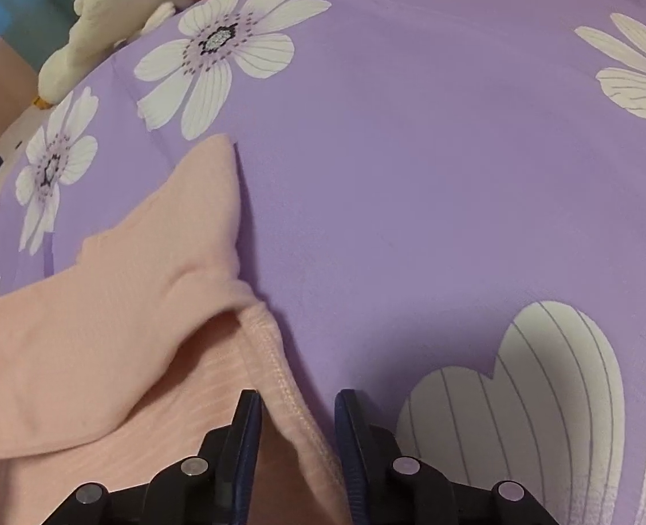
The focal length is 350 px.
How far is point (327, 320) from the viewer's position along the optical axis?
14.0 cm

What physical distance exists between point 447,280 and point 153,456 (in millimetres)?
146

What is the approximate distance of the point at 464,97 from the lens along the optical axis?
0.17 metres

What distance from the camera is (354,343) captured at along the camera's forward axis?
0.13m

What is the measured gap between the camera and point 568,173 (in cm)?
13.1

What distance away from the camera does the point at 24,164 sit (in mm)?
399

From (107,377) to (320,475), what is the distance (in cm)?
13.3

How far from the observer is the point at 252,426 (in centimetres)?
9.2

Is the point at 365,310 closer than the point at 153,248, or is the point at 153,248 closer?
the point at 365,310

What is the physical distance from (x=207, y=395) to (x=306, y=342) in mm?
46

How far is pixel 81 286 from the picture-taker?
0.21 meters

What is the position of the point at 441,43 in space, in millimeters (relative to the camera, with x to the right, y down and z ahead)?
(86, -159, 208)

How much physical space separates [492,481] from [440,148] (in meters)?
0.14

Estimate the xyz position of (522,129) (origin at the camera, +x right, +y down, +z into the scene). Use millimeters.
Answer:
(102, -71, 152)

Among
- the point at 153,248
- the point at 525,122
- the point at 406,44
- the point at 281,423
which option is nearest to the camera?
the point at 281,423

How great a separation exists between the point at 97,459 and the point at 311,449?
127 mm

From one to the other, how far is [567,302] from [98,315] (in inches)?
9.54

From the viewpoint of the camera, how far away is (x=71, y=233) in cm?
28.8

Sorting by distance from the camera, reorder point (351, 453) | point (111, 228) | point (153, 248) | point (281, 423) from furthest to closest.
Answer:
point (111, 228)
point (153, 248)
point (281, 423)
point (351, 453)

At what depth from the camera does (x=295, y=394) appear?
0.380ft

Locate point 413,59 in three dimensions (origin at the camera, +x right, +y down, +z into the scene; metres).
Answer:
(0.062, -0.139, 0.206)

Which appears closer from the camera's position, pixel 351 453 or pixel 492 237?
pixel 351 453

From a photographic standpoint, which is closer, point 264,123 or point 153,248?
point 153,248
